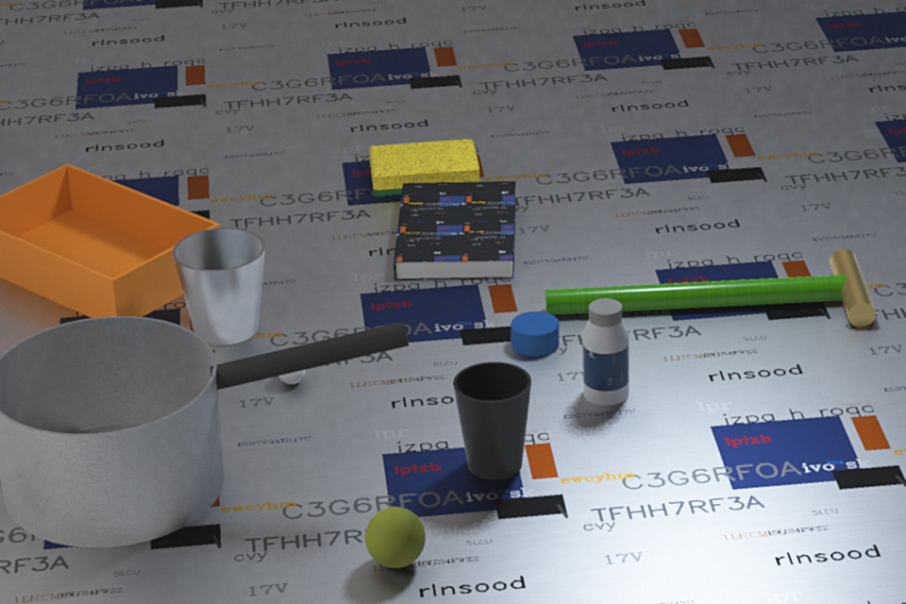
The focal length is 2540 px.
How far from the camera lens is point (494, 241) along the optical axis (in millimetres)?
2583

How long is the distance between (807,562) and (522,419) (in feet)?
0.917

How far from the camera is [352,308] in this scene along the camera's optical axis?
8.257 feet

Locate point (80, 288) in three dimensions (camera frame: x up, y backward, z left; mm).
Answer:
(14, -2511, 368)

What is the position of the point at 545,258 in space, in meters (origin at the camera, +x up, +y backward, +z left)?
(0.045, -2.592, -0.095)

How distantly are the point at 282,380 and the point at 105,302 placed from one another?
8.72 inches

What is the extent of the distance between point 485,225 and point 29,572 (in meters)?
0.684

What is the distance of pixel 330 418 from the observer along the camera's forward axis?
2339 mm

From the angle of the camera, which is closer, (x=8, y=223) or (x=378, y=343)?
(x=378, y=343)

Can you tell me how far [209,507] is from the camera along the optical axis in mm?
2217

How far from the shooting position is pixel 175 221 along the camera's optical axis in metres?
2.607

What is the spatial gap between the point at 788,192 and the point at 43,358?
33.61 inches

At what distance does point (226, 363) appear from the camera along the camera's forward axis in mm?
2203

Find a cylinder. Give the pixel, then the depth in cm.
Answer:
[534,333], 241.2 cm

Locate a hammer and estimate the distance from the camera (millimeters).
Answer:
[732, 293], 2475 millimeters

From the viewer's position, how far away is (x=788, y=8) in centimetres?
312.6

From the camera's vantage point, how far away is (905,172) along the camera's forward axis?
273.0 centimetres

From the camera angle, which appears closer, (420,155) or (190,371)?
(190,371)

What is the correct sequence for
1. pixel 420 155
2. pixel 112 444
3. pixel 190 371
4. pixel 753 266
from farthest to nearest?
1. pixel 420 155
2. pixel 753 266
3. pixel 190 371
4. pixel 112 444
